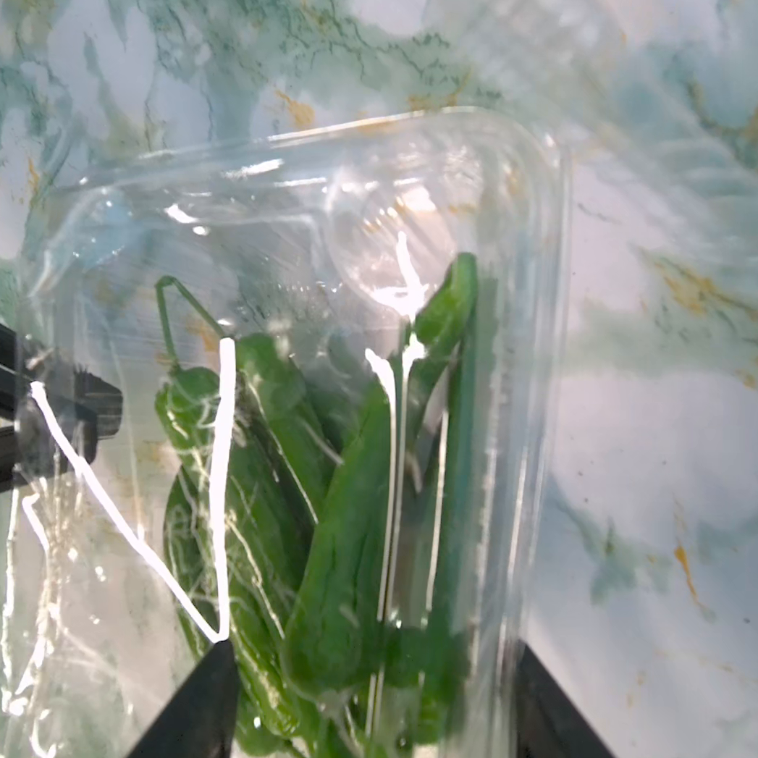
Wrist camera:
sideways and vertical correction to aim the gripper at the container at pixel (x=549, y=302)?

right: 5.2 cm / up: 5.0 cm

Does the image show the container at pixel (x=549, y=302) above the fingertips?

yes

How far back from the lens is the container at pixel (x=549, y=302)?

12.9 cm

